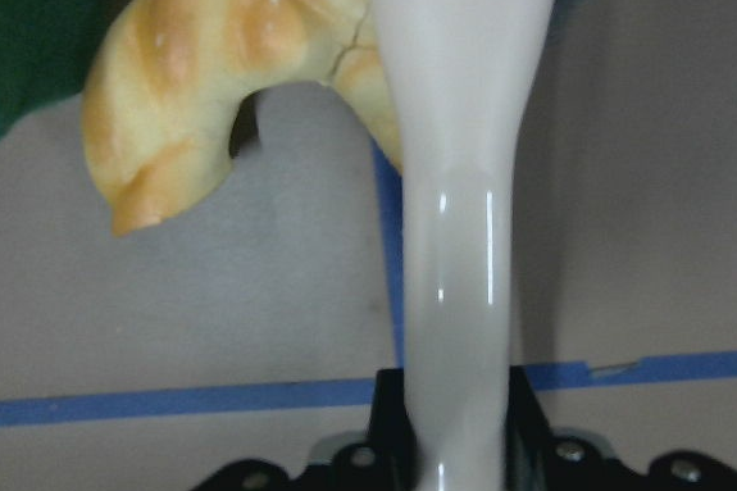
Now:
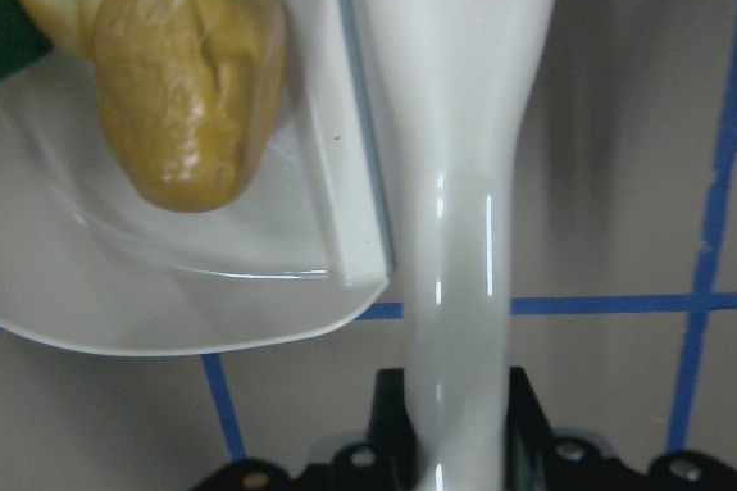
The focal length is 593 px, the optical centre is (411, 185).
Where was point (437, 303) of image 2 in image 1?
moved
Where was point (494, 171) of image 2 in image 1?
moved
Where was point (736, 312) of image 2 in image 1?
out of view
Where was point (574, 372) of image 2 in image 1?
out of view
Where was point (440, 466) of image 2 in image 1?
moved
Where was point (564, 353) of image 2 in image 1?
out of view
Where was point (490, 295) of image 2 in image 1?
moved
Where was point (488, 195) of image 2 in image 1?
moved
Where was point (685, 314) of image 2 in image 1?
out of view
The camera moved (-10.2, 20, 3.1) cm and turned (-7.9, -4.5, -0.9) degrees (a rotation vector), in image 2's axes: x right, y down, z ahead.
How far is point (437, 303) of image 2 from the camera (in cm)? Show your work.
Match in image 1: it moved, so can't triangulate
Estimated depth ≈ 12.3 cm
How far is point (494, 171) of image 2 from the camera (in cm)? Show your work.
Match in image 1: it moved, so can't triangulate
Estimated depth ≈ 12.1 cm
